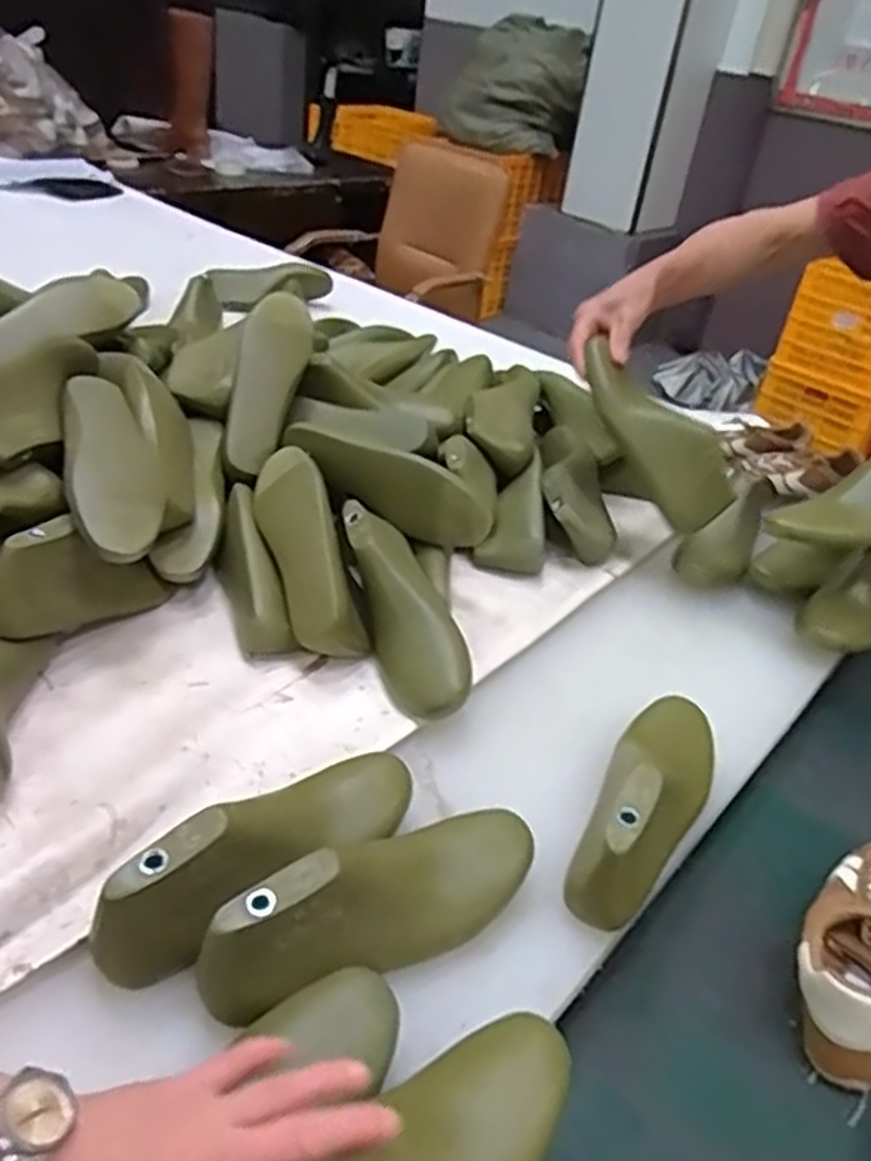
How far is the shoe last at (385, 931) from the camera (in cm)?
54.3
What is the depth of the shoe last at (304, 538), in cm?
80.5
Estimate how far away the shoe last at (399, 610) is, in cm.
76.7
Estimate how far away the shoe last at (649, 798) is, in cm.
65.4
